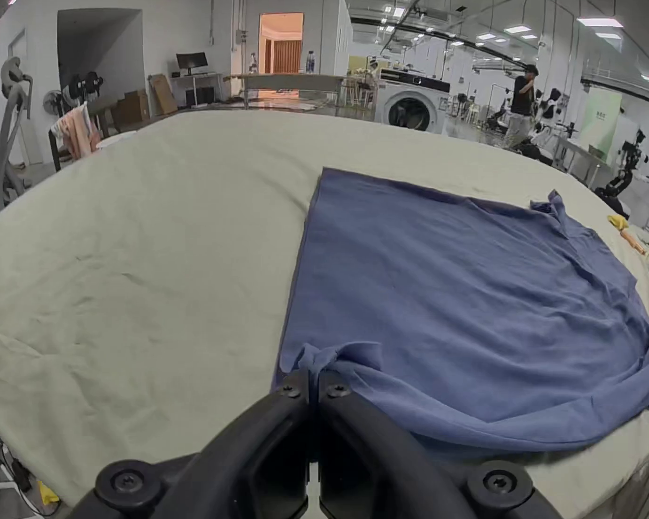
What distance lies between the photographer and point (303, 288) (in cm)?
23.7

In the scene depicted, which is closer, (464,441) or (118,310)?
(464,441)

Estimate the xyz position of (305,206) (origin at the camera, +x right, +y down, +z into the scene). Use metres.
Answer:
(-0.025, -0.070, 0.349)

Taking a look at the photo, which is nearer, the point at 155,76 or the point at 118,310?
the point at 118,310

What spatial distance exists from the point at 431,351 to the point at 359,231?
160 millimetres

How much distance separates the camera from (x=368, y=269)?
0.854 ft

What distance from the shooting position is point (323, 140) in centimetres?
61.9

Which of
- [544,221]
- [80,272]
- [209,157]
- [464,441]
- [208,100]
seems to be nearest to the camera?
[464,441]

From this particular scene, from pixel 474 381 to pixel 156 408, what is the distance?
0.239 metres

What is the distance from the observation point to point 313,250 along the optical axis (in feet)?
0.905

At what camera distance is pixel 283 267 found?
26.0cm

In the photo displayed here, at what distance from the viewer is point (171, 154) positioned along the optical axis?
0.484m

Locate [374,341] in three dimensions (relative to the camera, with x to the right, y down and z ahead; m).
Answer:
(0.040, 0.065, 0.201)

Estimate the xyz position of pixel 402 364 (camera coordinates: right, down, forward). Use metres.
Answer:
(0.060, 0.080, 0.189)

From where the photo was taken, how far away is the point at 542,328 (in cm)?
21.4

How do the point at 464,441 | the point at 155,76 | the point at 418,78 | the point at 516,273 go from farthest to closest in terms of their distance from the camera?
the point at 155,76, the point at 418,78, the point at 516,273, the point at 464,441

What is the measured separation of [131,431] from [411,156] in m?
0.693

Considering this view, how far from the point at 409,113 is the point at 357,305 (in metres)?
2.262

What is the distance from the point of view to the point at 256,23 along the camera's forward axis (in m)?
4.733

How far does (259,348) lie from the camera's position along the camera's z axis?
0.193 metres

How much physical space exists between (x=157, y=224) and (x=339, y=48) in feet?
24.107

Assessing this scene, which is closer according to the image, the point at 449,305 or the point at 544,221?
the point at 449,305

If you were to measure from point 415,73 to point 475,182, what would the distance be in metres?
1.786
